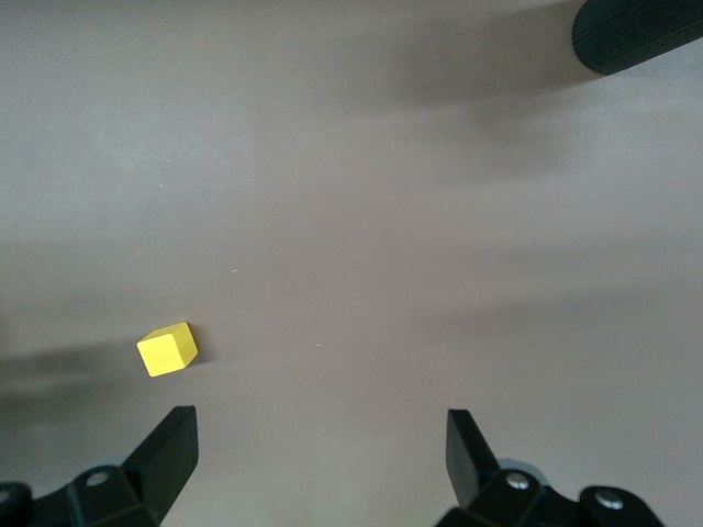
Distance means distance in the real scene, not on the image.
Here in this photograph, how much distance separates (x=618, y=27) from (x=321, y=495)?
695mm

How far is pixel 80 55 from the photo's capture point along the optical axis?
516 mm

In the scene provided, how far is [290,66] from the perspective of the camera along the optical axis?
0.52m

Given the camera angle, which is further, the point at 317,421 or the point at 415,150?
the point at 317,421

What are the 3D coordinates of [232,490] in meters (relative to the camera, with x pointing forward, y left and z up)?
(0.633, 0.183, -0.338)

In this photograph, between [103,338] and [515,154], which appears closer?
[515,154]

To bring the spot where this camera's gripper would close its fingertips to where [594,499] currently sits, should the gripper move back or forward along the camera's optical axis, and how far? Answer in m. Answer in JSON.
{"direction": "back", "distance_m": 0.067}

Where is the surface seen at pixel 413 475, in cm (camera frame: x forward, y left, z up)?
(62.7, -8.8, -31.3)

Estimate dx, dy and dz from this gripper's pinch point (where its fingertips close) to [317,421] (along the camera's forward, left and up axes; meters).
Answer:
(0.446, 0.041, -0.165)

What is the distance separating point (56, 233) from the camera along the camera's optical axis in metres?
0.56

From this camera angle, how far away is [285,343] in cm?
58.8

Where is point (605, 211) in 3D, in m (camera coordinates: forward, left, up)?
(0.550, -0.328, 0.070)

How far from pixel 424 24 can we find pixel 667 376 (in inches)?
22.73

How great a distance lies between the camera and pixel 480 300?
1.882 feet

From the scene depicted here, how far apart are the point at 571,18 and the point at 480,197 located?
23.6 cm

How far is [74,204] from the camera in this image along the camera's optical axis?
0.55 metres

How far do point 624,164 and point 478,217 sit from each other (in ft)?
0.65

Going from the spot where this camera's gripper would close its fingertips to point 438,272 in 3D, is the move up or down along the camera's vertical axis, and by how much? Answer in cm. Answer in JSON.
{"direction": "up", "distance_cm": 5.0}

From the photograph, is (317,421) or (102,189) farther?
(317,421)

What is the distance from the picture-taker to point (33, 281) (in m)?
0.57

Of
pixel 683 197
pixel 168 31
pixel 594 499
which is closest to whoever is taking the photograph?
pixel 594 499

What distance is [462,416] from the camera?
5.45 inches

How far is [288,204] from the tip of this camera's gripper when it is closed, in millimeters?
417

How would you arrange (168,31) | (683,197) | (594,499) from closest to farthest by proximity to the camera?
1. (594,499)
2. (168,31)
3. (683,197)

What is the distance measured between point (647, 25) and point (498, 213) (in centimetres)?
23.9

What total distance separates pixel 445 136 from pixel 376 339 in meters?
0.28

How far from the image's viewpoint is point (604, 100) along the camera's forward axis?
20.64 inches
